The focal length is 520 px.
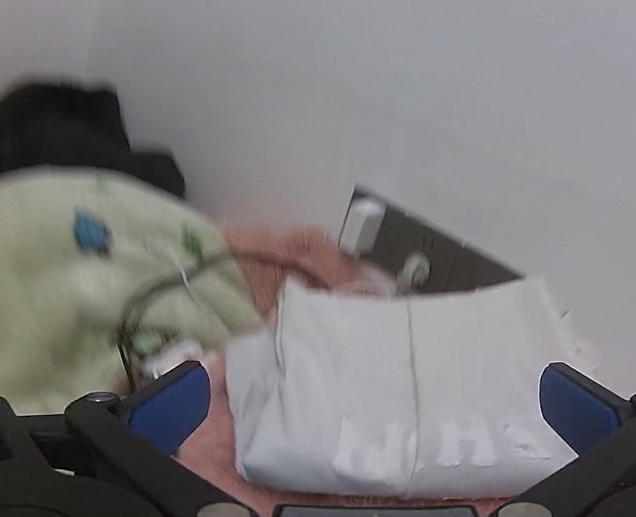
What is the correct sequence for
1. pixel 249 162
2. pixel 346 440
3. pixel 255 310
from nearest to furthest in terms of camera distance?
1. pixel 346 440
2. pixel 255 310
3. pixel 249 162

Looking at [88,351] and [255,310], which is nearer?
[88,351]

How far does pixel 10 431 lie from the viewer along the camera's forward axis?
78 mm

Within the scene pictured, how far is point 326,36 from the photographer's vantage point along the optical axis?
0.688 m

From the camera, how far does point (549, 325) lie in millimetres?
406

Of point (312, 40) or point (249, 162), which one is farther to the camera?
point (249, 162)

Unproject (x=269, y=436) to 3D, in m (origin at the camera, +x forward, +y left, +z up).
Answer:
(0.312, 0.032, -0.112)

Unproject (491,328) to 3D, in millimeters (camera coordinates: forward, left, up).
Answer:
(413, -144, -59)

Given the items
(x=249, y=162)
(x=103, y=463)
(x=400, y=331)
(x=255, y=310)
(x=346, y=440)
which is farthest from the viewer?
(x=249, y=162)

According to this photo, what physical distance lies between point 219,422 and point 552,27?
0.508 m

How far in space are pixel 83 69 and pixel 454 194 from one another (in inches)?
45.37

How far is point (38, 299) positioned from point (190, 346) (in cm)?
16.8

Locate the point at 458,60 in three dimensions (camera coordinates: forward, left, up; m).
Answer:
(0.562, -0.162, 0.234)

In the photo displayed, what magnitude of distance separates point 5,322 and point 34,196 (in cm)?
15.3

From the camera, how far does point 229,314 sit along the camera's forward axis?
583mm

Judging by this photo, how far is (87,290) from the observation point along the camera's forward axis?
51.0cm

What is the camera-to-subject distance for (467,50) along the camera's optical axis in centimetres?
55.1

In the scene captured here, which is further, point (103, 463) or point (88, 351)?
point (88, 351)

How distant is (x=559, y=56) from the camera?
478 millimetres

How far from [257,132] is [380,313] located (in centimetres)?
47.8

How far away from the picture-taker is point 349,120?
688 millimetres

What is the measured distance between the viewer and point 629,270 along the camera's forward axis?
467 mm

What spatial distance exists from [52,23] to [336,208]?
1005 mm
